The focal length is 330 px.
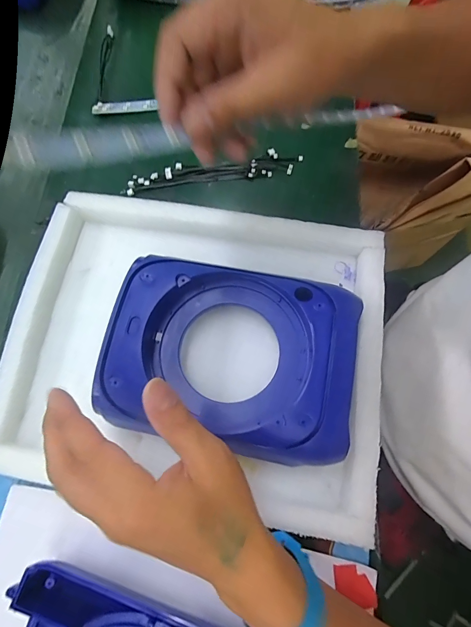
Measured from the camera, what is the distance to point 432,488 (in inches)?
14.27

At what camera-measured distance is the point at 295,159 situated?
1.410ft

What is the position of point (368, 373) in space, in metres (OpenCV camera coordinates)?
(0.128, 0.058, 0.323)

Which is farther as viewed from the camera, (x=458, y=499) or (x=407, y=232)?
(x=407, y=232)

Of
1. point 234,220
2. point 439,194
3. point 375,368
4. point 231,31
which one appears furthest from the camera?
point 439,194

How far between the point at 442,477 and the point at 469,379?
109 mm

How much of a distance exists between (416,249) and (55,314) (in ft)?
3.292

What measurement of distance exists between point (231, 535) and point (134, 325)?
179mm

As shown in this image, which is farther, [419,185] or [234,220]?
[419,185]

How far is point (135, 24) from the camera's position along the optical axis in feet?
1.850

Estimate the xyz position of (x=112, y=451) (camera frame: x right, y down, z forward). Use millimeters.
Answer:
(-69, 78, 188)

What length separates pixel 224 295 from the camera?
33.1 cm

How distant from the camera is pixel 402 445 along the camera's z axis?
377 mm

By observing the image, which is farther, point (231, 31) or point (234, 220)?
point (234, 220)

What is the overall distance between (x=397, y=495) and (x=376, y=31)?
0.471 m

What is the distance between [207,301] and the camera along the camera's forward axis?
33.2 centimetres

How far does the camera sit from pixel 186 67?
0.194 m

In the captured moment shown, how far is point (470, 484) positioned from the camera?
0.328m

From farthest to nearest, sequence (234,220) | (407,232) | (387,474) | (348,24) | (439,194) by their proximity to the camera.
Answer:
(407,232) > (439,194) > (387,474) > (234,220) > (348,24)

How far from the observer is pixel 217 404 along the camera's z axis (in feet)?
1.001

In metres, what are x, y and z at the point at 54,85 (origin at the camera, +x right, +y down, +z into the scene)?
(-0.277, -0.349, 0.511)

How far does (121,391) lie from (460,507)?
35.8cm

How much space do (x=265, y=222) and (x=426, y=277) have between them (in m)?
0.961
